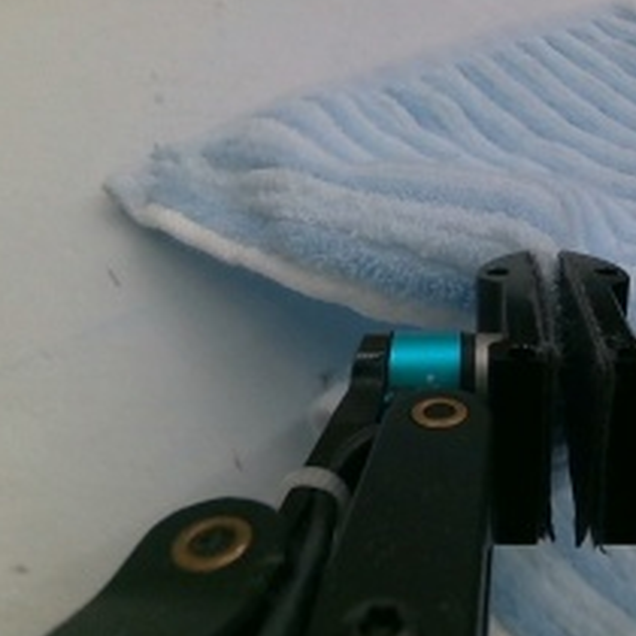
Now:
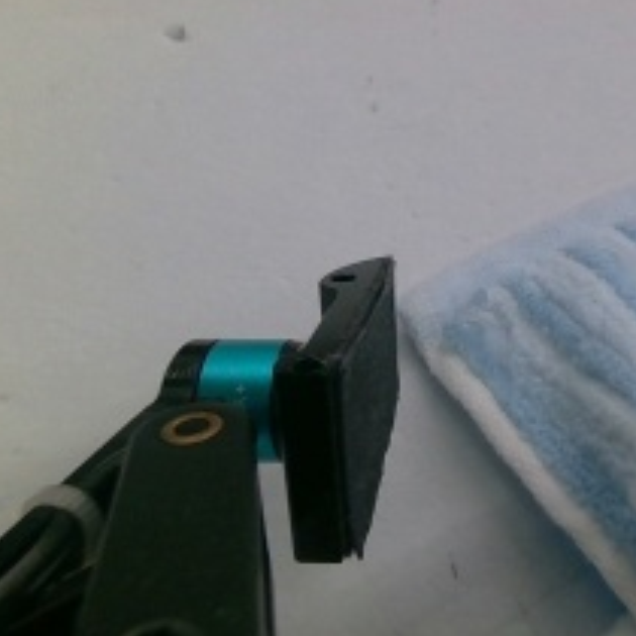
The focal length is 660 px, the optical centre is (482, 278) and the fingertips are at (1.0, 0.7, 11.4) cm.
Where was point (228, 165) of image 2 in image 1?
[9, 159]
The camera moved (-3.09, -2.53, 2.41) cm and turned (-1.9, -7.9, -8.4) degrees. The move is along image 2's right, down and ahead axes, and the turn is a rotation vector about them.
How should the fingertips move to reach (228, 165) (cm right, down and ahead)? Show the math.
In image 1: (9, 159)
Lens distortion: small
Without the rotation = (9, 159) rotated by (1.9, 7.9, 8.4) degrees = (153, 90)
Parallax in x = 153 − 228 = -75 px
Pixels from centre = 153 − 482 = -329 px
Depth = (focal length × move right − pixels from centre × move ahead) / parallax = (660 × (-3.09) − (-329) × 2.41) / (-75) = (-2039.4 − (-792.89)) / (-75) = -1246.51 / (-75) = 16.6 cm
Right of the camera = (x − centre x) × depth / focal length = (228 − 482) × 16.6 / 660 = -6.4 cm
Down from the camera = (y − centre y) × depth / focal length = (165 − 278) × 16.6 / 660 = -2.8 cm
From the fingertips = (right, down, depth) − fingertips = (-6.4, -2.8, 16.6) − (1.0, 0.7, 11.4) = (-7.4, -3.5, 5.2) cm
Is that point where the fingertips would close? no
